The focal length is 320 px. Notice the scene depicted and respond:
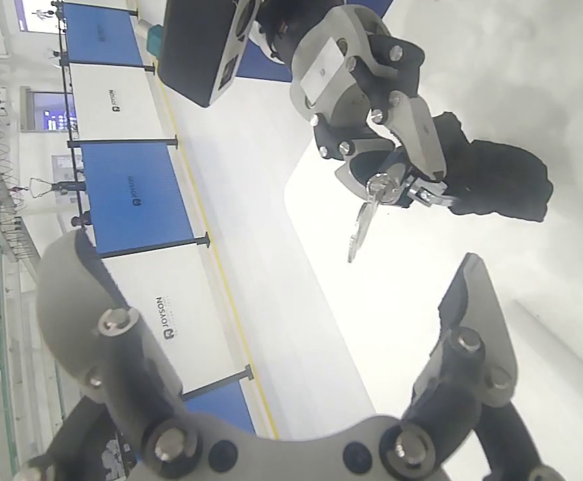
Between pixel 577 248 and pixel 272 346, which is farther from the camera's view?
pixel 272 346

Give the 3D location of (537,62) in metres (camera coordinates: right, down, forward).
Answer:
(0.248, -0.180, 0.304)

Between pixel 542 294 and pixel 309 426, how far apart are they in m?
2.324

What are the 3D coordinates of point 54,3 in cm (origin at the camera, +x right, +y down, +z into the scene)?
(-358.8, -358.4, 446.5)

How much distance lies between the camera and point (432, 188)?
17.9cm

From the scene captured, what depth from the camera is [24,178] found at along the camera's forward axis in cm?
466.2

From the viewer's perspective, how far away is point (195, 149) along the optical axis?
136.14 inches

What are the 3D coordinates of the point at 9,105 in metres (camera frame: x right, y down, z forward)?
(-4.657, -2.223, 4.943)

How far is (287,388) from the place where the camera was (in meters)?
2.470

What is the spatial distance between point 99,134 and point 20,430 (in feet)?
12.801

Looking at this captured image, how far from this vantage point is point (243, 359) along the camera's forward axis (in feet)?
10.580

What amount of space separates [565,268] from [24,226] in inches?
241.22

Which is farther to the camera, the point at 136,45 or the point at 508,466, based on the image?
the point at 136,45

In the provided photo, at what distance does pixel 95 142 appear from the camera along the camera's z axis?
365.4 cm

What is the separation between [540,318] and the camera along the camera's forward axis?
34.2cm

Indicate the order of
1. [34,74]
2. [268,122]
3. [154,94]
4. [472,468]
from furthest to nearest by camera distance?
[34,74] → [154,94] → [268,122] → [472,468]

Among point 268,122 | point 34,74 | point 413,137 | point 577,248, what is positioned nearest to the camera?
point 413,137

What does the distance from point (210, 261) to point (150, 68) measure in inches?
119.61

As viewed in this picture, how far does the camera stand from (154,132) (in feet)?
13.333

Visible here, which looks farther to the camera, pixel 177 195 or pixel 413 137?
pixel 177 195

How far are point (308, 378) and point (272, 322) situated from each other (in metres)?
0.526

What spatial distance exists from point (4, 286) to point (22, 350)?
96.6 centimetres

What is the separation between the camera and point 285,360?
242.4 cm
